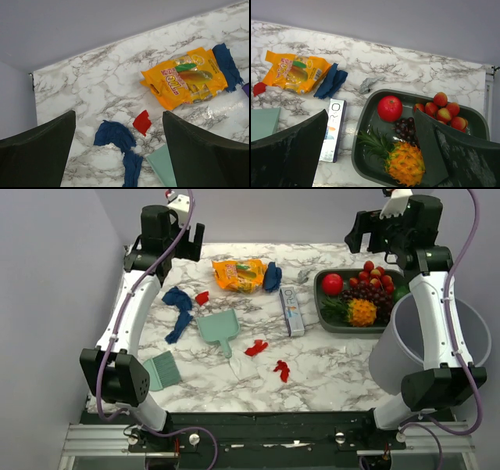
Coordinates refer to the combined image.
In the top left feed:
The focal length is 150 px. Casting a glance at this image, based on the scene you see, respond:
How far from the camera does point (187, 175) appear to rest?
0.298 feet

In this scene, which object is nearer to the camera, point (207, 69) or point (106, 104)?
point (207, 69)

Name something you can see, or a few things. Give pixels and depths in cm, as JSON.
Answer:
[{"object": "snack bag", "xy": [187, 77], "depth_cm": 38.6}]

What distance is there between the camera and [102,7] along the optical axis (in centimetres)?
38.8

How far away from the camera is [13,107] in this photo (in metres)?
0.459

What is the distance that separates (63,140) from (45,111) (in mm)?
436

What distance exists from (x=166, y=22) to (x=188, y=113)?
11.86 inches

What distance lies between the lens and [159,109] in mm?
438

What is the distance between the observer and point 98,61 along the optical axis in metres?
0.512

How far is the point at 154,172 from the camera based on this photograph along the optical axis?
0.398 m

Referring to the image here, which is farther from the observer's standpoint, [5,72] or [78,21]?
[5,72]

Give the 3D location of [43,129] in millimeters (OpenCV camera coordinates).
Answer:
(-51, 21, 94)

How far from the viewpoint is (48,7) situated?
0.351 meters

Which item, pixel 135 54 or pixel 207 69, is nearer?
pixel 207 69

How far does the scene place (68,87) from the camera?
0.506 m

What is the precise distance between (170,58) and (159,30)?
0.366 feet

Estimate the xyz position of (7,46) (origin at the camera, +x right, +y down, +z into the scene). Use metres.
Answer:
(-0.334, -0.138, 0.427)

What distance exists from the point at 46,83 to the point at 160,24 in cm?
43.4
